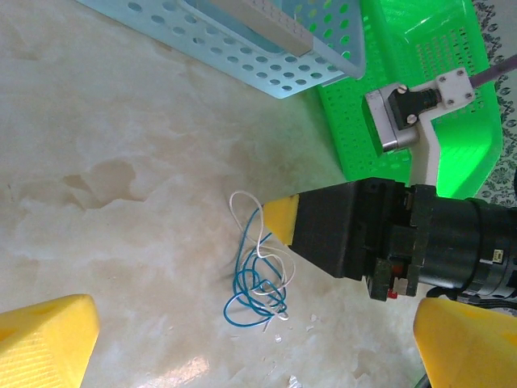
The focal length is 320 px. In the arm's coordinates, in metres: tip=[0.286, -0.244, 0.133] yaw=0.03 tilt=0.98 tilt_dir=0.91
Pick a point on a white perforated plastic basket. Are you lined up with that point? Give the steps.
White perforated plastic basket: pixel (305, 44)
Going straight down, the gripper lands at: (110, 292)
Error right in the image ≈ 0.068 m
Error up in the image ≈ 0.147 m
Image right, in the arm's axes = (cos(yaw), sin(yaw)) = (cos(0.03), sin(0.03)) = (1.000, 0.030)
Image up, in the arm's axes = (-sin(yaw), cos(yaw)) = (-0.030, 1.000)
Move = error right * image right + error up * image up = 0.068 * (1.000, 0.030) + 0.147 * (-0.030, 1.000) = (0.064, 0.149) m
Goal = tip + move = (0.286, -0.244) + (0.064, 0.149) = (0.350, -0.095) m
Distance to move = sqrt(0.064^2 + 0.149^2) = 0.162 m
Lined up (within 0.02 m)? 0.162 >= 0.02, so no
